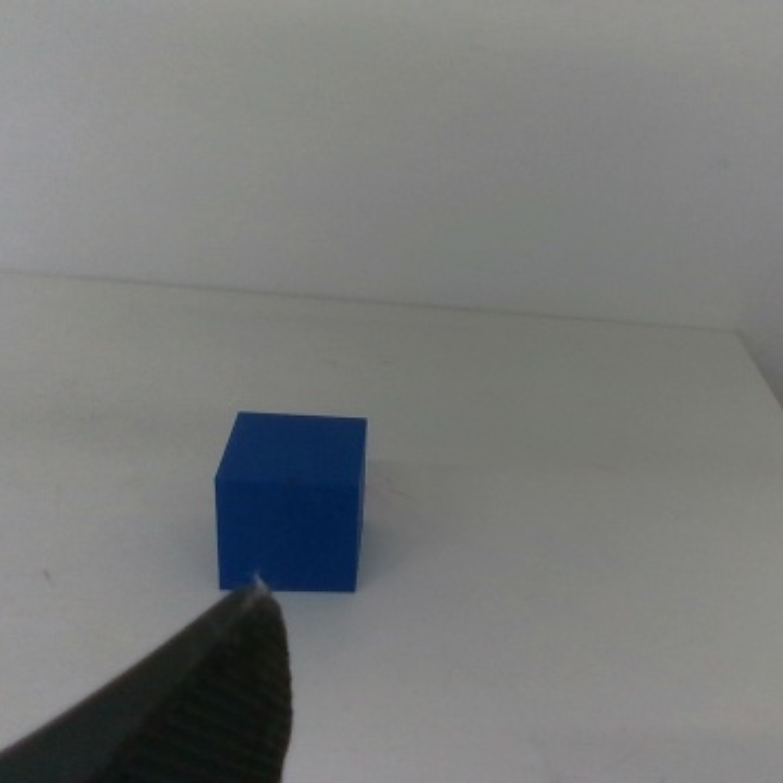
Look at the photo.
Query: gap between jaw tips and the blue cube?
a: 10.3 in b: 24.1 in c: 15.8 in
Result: a
